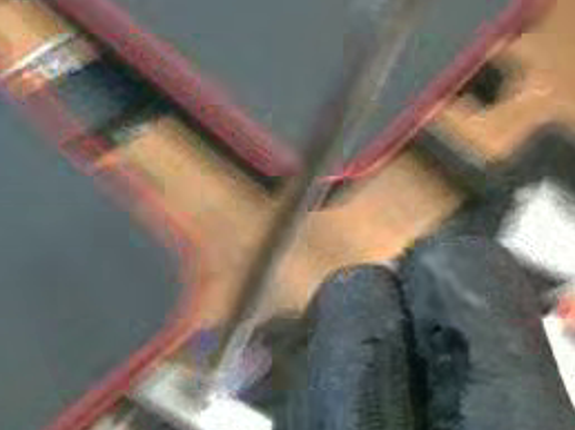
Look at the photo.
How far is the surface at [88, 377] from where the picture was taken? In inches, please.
14.8 inches
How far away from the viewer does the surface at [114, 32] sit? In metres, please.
0.474 metres
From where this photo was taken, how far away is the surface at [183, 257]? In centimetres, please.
41.2 centimetres
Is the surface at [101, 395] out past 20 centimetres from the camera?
Yep
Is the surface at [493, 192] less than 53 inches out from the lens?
Yep
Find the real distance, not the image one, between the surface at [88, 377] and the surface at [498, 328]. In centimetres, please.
31.5 centimetres
